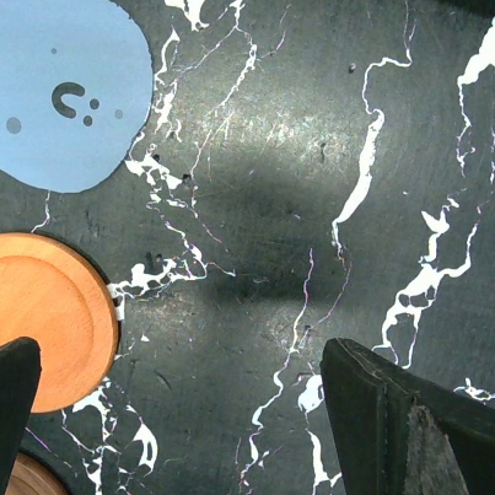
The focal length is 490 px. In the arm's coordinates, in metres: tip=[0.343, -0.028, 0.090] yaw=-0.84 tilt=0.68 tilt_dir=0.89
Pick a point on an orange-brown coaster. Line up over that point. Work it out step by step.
Orange-brown coaster: at (12, 286)
Spot straight below the gripper: (204, 293)
Error right in the image ≈ -0.090 m
Error up in the image ≈ 0.001 m
Image right, in the arm's axes = (cos(yaw), sin(yaw)) = (cos(-0.84), sin(-0.84)) = (0.667, -0.745)
Image up, in the arm's axes = (-sin(yaw), cos(yaw)) = (0.745, 0.667)
Move = error right × image right + error up × image up = -0.090 × (0.667, -0.745) + 0.001 × (0.745, 0.667) = (-0.059, 0.068) m
Goal = tip + move = (0.343, -0.028) + (-0.059, 0.068) = (0.284, 0.040) m
Length of the move = √((-0.059)² + 0.068²) = 0.090 m
Already lined up (within 0.02 m)? 0.090 ≥ 0.02, so no
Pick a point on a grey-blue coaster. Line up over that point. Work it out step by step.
Grey-blue coaster: at (53, 87)
Spot straight below the gripper: (204, 293)
Error right in the image ≈ -0.066 m
Error up in the image ≈ 0.090 m
Image right, in the arm's axes = (cos(yaw), sin(yaw)) = (cos(-0.84), sin(-0.84)) = (0.667, -0.745)
Image up, in the arm's axes = (-sin(yaw), cos(yaw)) = (0.745, 0.667)
Move = error right × image right + error up × image up = -0.066 × (0.667, -0.745) + 0.090 × (0.745, 0.667) = (0.023, 0.109) m
Goal = tip + move = (0.343, -0.028) + (0.023, 0.109) = (0.366, 0.081) m
Length of the move = √(0.023² + 0.109²) = 0.111 m
Already lined up (within 0.02 m)? 0.111 ≥ 0.02, so no
